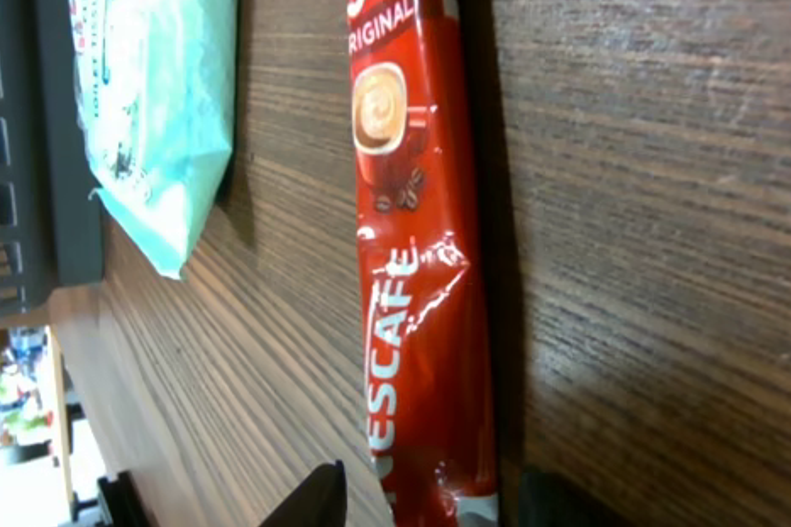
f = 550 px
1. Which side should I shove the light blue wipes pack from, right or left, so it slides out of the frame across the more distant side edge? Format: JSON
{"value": "left"}
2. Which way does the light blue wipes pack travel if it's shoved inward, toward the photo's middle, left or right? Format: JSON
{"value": "right"}
